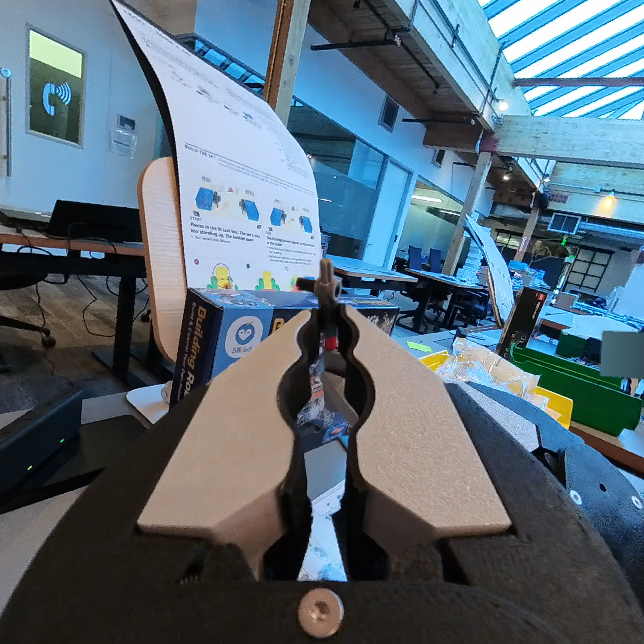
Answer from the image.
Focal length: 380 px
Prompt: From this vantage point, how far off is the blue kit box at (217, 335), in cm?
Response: 35.1

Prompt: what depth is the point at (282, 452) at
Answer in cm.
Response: 7.6

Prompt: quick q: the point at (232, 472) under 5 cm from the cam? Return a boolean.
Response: false

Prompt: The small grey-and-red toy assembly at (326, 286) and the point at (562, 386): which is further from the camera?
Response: point at (562, 386)

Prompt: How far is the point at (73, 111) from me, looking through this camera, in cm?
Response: 382.1

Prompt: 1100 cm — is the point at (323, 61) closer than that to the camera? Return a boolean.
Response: true

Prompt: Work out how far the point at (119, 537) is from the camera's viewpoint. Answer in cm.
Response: 6.2

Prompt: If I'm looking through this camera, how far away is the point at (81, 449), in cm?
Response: 44.7

